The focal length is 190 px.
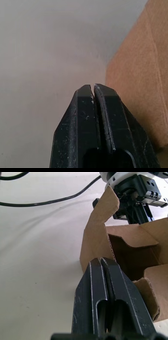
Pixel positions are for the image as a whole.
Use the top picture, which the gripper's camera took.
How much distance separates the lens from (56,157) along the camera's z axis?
58mm

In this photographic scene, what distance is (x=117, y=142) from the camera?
0.194ft

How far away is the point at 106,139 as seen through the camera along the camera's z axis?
0.063 meters

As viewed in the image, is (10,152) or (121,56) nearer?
(10,152)

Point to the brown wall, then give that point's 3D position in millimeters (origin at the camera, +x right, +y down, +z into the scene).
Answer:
(156, 70), at (30, -6, 82)

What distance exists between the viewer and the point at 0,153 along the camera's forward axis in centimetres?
9.1

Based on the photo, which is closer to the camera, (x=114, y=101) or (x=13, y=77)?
(x=114, y=101)

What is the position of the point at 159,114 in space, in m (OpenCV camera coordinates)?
(0.027, 0.011, 0.072)

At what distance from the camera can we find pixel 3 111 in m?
0.102

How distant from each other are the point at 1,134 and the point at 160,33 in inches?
3.59

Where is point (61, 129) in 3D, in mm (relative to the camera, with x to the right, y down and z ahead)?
(-8, 15, 65)

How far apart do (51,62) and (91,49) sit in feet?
0.140

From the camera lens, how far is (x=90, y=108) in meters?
0.070

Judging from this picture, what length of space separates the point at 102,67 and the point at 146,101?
0.079m

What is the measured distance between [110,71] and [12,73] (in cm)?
7.0

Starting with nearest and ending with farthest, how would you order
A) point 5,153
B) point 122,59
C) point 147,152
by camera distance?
point 147,152
point 5,153
point 122,59

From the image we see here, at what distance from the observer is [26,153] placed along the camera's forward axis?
96 mm

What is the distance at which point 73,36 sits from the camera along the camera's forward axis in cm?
16.7
